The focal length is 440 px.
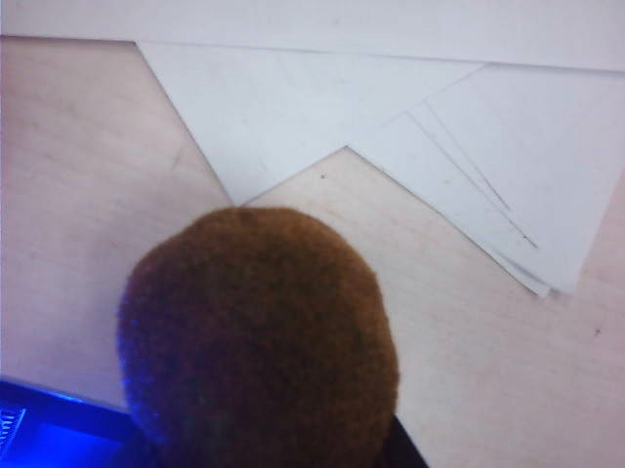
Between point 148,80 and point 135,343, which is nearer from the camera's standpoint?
point 135,343

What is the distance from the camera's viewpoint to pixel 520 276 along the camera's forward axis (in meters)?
0.150

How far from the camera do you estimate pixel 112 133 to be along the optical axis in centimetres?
11.9

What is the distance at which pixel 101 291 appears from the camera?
116mm

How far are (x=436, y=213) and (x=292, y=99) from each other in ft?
0.190

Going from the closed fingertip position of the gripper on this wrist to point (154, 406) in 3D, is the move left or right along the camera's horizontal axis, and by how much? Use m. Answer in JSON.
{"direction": "left", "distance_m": 0.019}

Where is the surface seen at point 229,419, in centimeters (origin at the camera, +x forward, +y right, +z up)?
(7.1, -1.4, -3.0)

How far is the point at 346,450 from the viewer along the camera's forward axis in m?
0.075

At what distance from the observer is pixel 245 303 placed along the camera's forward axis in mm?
76

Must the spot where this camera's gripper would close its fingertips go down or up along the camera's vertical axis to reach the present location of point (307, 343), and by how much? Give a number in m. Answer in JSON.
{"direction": "up", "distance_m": 0.018}

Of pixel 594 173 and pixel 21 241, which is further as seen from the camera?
pixel 594 173

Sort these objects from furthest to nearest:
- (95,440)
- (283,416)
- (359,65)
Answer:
(359,65)
(95,440)
(283,416)

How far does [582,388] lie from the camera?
15.5cm

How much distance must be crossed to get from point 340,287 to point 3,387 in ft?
0.292

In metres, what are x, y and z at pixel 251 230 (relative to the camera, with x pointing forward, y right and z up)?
(0.083, -0.013, 0.000)

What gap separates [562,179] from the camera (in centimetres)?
15.8

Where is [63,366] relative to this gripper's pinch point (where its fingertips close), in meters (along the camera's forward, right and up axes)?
(0.017, -0.055, 0.003)

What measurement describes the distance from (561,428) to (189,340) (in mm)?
137

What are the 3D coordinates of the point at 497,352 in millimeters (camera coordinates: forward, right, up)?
(147, 59, -39)

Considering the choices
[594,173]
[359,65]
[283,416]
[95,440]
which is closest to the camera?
[283,416]

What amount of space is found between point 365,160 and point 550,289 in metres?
0.079

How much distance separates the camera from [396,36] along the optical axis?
14.4 cm

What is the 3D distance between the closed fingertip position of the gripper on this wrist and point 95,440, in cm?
5.1

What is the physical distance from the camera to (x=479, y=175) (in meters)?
0.149

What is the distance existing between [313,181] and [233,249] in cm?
5.8
